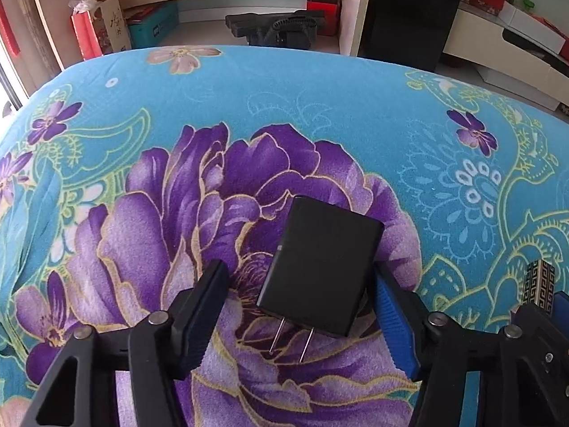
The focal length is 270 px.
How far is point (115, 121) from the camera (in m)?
0.17
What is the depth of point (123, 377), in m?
0.09
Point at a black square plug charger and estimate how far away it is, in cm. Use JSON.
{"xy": [314, 286], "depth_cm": 9.8}
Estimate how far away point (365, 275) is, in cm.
10.1
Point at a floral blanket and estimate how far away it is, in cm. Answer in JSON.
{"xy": [147, 165], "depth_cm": 15.1}
